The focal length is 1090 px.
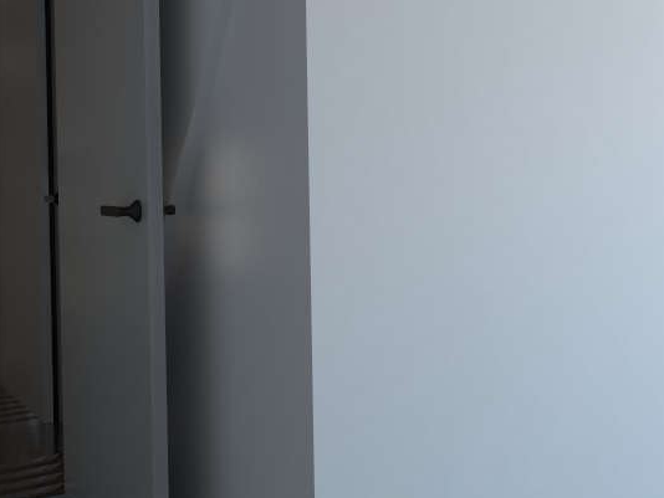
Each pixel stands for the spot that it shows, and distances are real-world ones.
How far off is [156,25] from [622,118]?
4.07ft

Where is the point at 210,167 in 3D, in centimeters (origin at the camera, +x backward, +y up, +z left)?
(-294, 22, 32)

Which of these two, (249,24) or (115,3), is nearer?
(249,24)

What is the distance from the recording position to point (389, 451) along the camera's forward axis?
2539 millimetres

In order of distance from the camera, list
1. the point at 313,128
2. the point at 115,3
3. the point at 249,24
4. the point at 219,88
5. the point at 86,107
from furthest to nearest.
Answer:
1. the point at 86,107
2. the point at 115,3
3. the point at 219,88
4. the point at 249,24
5. the point at 313,128

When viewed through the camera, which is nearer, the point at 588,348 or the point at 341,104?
the point at 341,104

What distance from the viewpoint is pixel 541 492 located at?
2759 mm

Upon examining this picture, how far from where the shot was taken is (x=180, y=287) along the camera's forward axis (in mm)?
3194

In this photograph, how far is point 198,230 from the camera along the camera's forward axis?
9.99 feet

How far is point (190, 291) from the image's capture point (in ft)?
10.2

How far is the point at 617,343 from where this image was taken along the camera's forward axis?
9.37 ft

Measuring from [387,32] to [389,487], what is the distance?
1.04m

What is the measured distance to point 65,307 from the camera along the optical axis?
3.66 m

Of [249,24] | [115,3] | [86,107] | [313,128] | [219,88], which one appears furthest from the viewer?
[86,107]

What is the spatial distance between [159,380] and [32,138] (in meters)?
2.28

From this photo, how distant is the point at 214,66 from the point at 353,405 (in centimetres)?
98

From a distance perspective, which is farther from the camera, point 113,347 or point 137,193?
point 113,347

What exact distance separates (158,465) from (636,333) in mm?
1300

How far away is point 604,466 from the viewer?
286 centimetres

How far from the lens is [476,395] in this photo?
2.65 metres

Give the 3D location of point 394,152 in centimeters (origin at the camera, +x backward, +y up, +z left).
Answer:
(-250, 22, -14)

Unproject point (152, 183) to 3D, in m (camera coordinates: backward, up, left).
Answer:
(-2.85, 0.17, 0.46)

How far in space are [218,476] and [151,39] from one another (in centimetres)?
117
